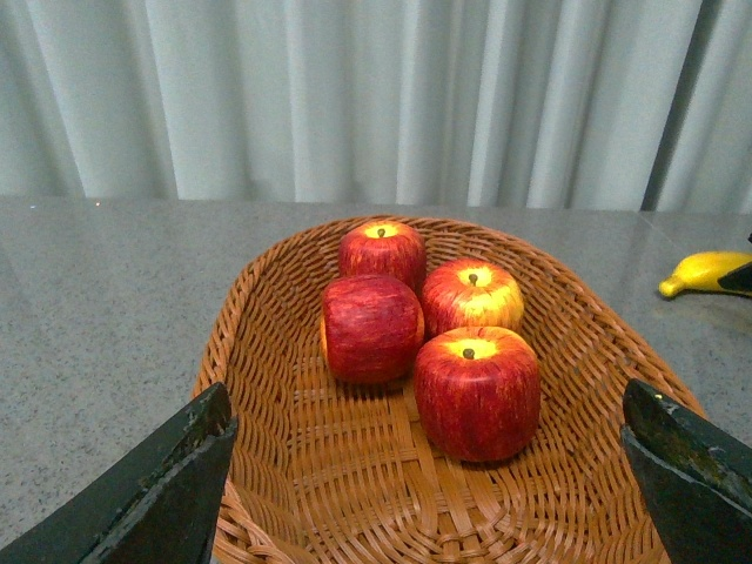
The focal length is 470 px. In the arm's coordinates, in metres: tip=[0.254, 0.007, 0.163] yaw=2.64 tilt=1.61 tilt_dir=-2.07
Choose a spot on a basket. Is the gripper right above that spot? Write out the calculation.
Basket: pixel (270, 389)
Where the gripper would land: below the image
Error right in the image ≈ -0.068 m
Error up in the image ≈ 0.142 m
Image right, in the arm's axes = (cos(yaw), sin(yaw)) = (cos(2.64), sin(2.64)) = (-0.877, 0.481)
Image up, in the arm's axes = (-sin(yaw), cos(yaw)) = (-0.481, -0.877)
Move = error right · image right + error up · image up = -0.068 · (-0.877, 0.481) + 0.142 · (-0.481, -0.877) = (-0.009, -0.157) m
New position = tip + move = (0.254, 0.007) + (-0.009, -0.157) = (0.245, -0.150) m
Length of the move = √((-0.009)² + (-0.157)²) = 0.157 m
Lined up (within 0.02 m)? 0.157 ≥ 0.02, so no
